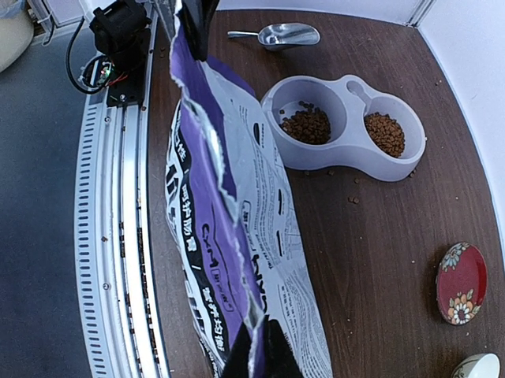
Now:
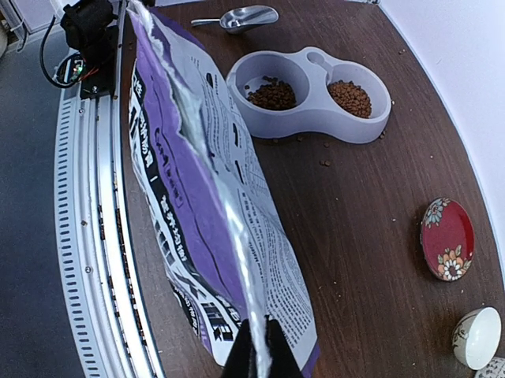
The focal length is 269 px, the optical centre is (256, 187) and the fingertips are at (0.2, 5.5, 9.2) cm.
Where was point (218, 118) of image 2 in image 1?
[266, 191]
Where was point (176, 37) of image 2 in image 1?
[223, 83]
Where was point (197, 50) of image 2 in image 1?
[246, 95]
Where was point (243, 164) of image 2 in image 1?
[283, 231]
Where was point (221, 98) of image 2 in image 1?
[266, 154]
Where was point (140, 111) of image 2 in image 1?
[183, 181]
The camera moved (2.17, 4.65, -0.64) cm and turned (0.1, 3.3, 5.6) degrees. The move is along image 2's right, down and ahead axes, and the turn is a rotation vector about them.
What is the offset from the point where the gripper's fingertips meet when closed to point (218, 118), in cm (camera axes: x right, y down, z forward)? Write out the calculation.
Same point in image 1: (266, 191)
Lens distortion: small
Corrected for the turn = (266, 191) rotated by (-0.1, -3.3, -5.6) degrees = (251, 191)
Disparity in y = 191 - 118 = 73 px
Pixels from centre = 191 - 187 = 4 px
Depth = (focal length * move down - pixels from centre * move ahead) / disparity = (269 * 4.65 - 4 * (-0.64)) / 73 = (1250.85 - (-2.56)) / 73 = 1253.41 / 73 = 17.2 cm
Right of the camera = (x - centre x) * depth / focal length = (218 - 256) * 17.2 / 269 = -2.4 cm
Down from the camera = (y - centre y) * depth / focal length = (118 - 187) * 17.2 / 269 = -4.4 cm
From the fingertips = (right, down, depth) - fingertips = (-2.4, -4.4, 17.2) - (0.2, 5.5, 9.2) = (-2.6, -9.9, 8.0) cm
Between the fingers? no
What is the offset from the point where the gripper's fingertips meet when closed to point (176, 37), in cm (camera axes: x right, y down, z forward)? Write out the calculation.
Same point in image 1: (223, 83)
Lens distortion: too large to triangulate
Depth ~ 16.9 cm
Right of the camera ~ -5.9 cm
Down from the camera ~ -11.0 cm
From the fingertips = (right, down, depth) - fingertips = (-5.9, -11.0, 16.9) - (0.2, 5.5, 9.2) = (-6.1, -16.5, 7.7) cm
Between the fingers? no
